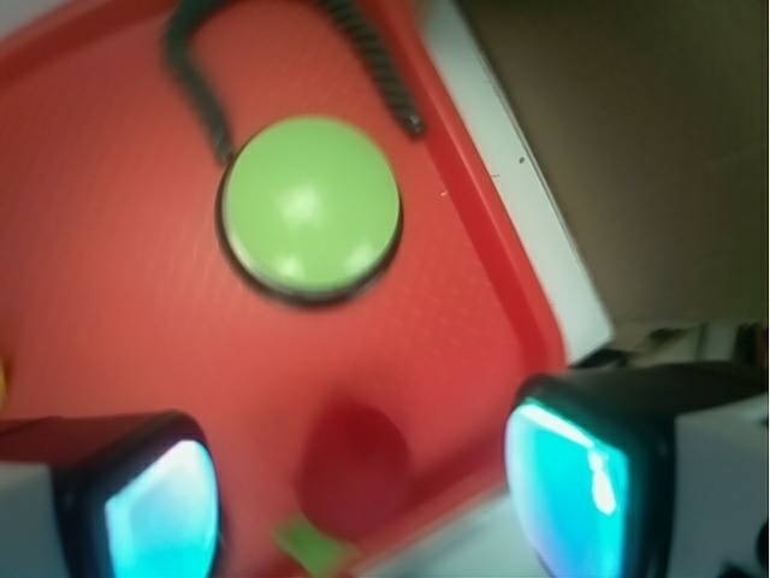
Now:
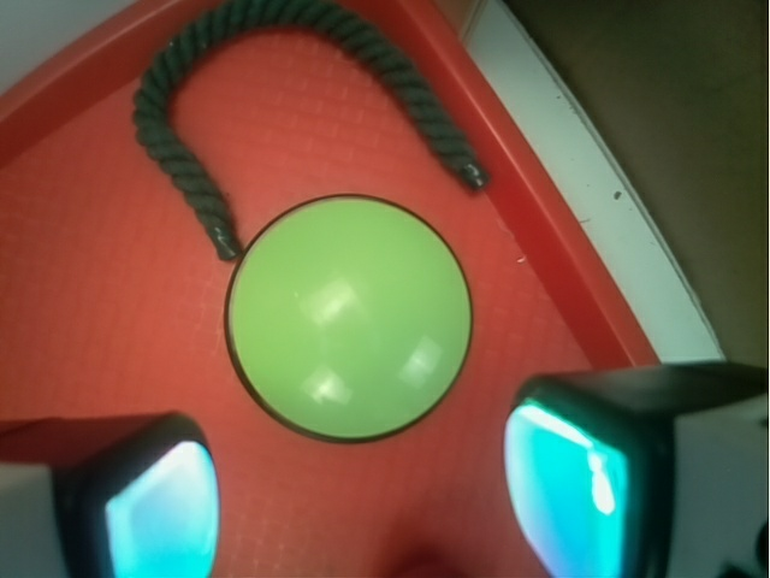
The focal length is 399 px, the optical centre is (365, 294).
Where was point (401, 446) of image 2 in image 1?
[341, 321]
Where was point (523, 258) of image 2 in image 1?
[445, 192]
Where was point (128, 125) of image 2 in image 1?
[151, 50]
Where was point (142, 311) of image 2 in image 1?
[146, 194]
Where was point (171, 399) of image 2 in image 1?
[162, 265]
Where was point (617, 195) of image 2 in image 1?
[521, 160]
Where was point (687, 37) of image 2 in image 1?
[571, 39]
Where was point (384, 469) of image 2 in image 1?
[326, 337]
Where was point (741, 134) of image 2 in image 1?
[603, 110]
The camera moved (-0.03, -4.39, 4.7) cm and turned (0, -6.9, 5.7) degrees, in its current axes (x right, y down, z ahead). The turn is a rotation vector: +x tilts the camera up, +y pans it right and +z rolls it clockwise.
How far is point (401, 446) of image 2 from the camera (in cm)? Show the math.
Match in image 1: (341, 321)
Lens distortion: small
With the camera's turn undone = (341, 321) rotated by (0, 6.9, -5.7) degrees = (392, 321)
Shift in y = 321 - 446 = -125 px
Pixels from centre = 321 - 294 = 27 px
Depth = (focal length × move down - pixels from centre × move ahead) / shift = (399 × (-4.39) - 27 × 4.7) / (-125) = (-1751.61 - 126.9) / (-125) = -1878.51 / (-125) = 15.0 cm
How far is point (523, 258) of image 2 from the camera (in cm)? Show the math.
Match in image 1: (445, 192)
Lens distortion: small
With the camera's turn undone = (445, 192) rotated by (0, 6.9, -5.7) degrees = (485, 179)
Shift in y = 179 - 258 = -79 px
Pixels from centre = 179 - 294 = -115 px
Depth = (focal length × move down - pixels from centre × move ahead) / shift = (399 × (-4.39) - (-115) × 4.7) / (-79) = (-1751.61 - (-540.5)) / (-79) = -1211.11 / (-79) = 15.3 cm
